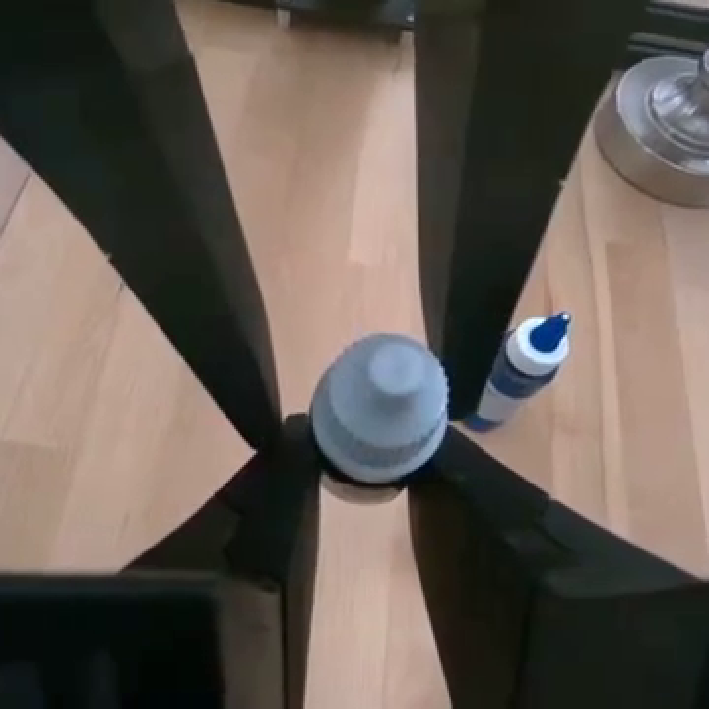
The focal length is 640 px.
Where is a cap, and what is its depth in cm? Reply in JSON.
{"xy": [381, 396], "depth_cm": 7.4}
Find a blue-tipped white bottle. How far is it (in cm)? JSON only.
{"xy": [528, 361], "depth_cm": 31.8}
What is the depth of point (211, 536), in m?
0.067
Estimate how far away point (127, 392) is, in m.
0.389
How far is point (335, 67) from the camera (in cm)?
52.8
